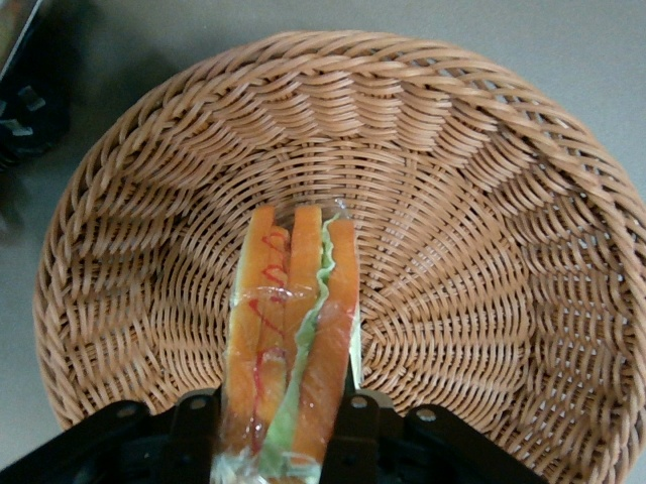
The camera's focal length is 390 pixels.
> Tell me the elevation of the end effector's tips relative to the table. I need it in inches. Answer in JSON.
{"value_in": 2.9}
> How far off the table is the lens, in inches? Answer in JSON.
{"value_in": 8.6}
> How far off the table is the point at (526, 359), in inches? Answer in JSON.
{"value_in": 0.6}
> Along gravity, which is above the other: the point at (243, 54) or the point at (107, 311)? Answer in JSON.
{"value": "point at (243, 54)"}
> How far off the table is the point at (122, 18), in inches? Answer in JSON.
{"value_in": 0.0}
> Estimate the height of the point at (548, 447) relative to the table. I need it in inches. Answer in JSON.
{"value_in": 1.5}
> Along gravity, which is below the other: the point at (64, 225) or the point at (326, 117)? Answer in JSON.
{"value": "point at (326, 117)"}
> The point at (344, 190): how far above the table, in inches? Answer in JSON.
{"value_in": 0.7}
